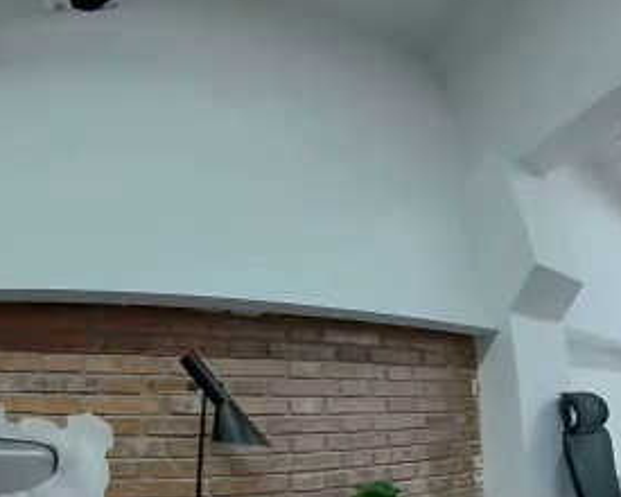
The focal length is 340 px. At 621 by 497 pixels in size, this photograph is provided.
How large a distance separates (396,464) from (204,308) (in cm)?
83.6

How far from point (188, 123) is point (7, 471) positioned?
48.11 inches

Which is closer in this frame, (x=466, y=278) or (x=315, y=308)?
(x=315, y=308)

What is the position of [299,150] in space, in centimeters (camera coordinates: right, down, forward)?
(-3.7, -35.2, 129.5)

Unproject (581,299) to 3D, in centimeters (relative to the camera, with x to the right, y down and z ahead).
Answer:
(153.7, 16.8, 174.1)

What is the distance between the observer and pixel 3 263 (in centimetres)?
73.8

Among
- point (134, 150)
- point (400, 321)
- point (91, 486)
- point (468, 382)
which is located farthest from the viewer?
point (468, 382)

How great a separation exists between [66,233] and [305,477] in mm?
1004

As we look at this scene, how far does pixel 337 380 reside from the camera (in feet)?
3.491

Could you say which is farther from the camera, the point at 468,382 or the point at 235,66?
the point at 235,66

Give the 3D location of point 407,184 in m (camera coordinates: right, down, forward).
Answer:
(0.385, -0.266, 1.443)

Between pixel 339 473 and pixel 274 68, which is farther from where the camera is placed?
pixel 274 68

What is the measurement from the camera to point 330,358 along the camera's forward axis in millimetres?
1092

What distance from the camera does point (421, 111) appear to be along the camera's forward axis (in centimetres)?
177.4

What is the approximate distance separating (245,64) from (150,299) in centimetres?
107.6

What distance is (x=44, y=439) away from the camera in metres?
0.146

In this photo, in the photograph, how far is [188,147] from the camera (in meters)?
1.126

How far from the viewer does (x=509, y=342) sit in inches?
48.98

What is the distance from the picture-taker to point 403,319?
1148 mm

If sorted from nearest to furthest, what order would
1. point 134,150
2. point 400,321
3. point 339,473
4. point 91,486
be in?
1. point 91,486
2. point 339,473
3. point 134,150
4. point 400,321

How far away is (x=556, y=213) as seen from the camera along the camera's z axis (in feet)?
4.839

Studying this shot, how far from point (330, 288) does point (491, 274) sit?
0.744 meters

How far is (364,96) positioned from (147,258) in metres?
1.234
